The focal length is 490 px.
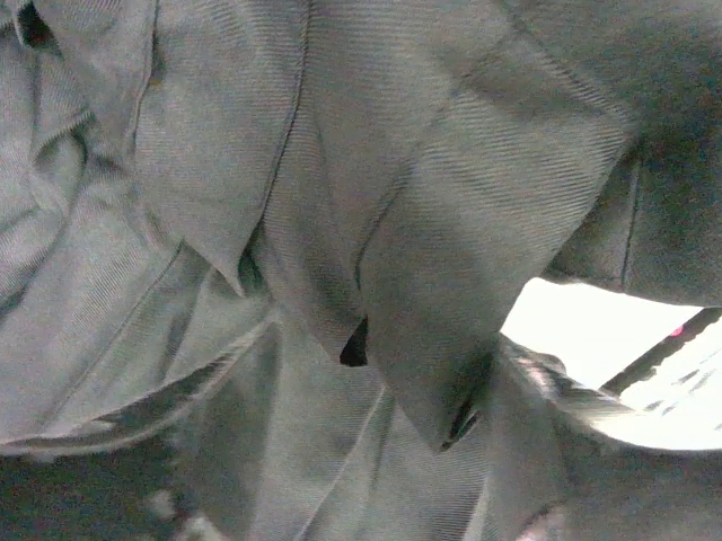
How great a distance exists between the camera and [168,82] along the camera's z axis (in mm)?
169

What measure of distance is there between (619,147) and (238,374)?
0.330 feet

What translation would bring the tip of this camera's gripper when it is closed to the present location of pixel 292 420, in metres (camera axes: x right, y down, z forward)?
(-0.037, 0.053, 0.085)

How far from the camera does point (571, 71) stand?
0.106 metres

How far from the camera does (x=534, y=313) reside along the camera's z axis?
22.3 centimetres

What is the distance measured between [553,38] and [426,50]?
2.8 centimetres

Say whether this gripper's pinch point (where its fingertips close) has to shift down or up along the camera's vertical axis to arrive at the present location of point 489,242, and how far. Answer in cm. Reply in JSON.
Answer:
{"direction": "up", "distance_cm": 2.6}

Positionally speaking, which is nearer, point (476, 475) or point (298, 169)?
point (298, 169)

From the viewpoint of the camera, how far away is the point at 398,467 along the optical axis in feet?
0.760

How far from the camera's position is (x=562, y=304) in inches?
8.69

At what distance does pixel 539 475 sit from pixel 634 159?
0.257 ft

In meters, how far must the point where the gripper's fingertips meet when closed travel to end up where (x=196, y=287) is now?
0.109

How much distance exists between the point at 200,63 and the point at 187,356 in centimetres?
13.2

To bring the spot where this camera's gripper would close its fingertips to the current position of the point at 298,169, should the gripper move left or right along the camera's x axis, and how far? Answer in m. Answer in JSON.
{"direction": "left", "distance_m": 0.024}

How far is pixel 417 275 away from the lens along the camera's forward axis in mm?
129

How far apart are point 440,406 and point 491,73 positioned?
0.300 ft

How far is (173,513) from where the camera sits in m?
0.065

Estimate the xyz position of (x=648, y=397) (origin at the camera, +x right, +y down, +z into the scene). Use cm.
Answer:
(13.5, 6.0, 22.1)

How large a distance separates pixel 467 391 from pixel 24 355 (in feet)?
0.704

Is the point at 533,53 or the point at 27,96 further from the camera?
the point at 27,96

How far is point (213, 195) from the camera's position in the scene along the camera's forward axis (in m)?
0.176

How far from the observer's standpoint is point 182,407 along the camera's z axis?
8.6 centimetres

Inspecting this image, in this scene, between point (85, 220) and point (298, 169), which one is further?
point (85, 220)

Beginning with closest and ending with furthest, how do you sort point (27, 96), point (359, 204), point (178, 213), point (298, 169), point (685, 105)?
point (685, 105) < point (359, 204) < point (298, 169) < point (178, 213) < point (27, 96)

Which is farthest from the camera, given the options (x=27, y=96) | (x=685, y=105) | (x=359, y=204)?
(x=27, y=96)

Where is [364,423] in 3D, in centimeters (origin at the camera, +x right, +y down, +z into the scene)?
(0.2, 7.3, 23.3)

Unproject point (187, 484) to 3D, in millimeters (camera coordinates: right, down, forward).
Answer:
(-25, 30, 70)
